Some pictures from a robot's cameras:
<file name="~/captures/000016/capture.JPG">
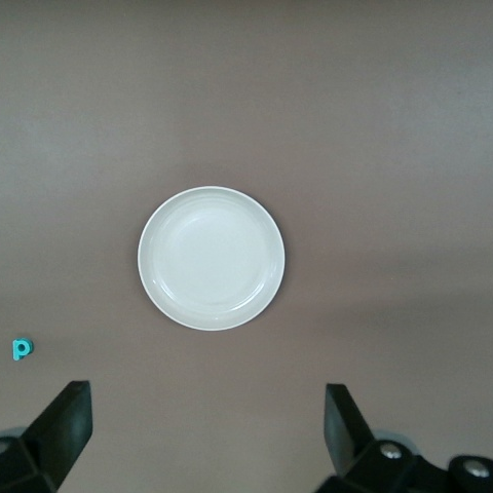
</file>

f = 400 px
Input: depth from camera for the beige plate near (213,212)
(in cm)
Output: 54.5cm
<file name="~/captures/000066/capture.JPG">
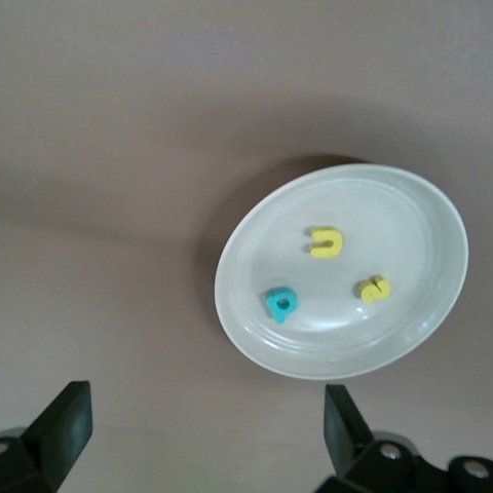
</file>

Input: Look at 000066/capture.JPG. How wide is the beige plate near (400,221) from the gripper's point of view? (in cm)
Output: 19.7cm
